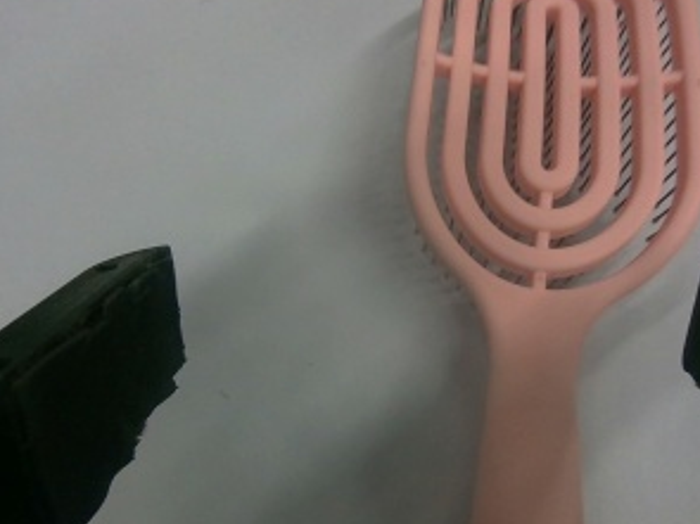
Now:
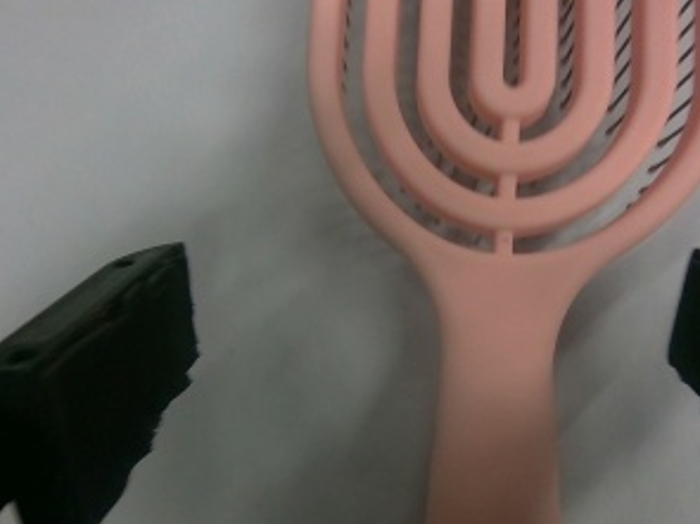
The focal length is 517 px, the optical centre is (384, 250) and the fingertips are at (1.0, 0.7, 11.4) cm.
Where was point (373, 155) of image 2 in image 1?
[447, 210]
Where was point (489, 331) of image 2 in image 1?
[528, 346]
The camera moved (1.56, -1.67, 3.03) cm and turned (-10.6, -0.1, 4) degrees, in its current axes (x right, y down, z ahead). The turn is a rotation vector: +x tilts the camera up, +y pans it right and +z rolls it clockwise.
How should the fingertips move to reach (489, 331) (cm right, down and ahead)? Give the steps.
Match in image 1: (528, 346)
Lens distortion: small
Corrected for the turn = (528, 346) rotated by (10.6, 0.1, -4) degrees = (530, 239)
Parallax in y = 239 - 331 = -92 px
Pixels from centre = 239 - 250 = -11 px
Depth = (focal length * move down - pixels from centre * move ahead) / parallax = (517 * (-1.67) - (-11) * 3.03) / (-92) = (-863.39 - (-33.33)) / (-92) = -830.06 / (-92) = 9.0 cm
Right of the camera = (x - centre x) * depth / focal length = (489 - 384) * 9.0 / 517 = 1.8 cm
Down from the camera = (y - centre y) * depth / focal length = (331 - 250) * 9.0 / 517 = 1.4 cm
From the fingertips = (right, down, depth) - fingertips = (1.8, 1.4, 9.0) - (1.0, 0.7, 11.4) = (0.8, 0.7, -2.4) cm
Between the fingers? yes
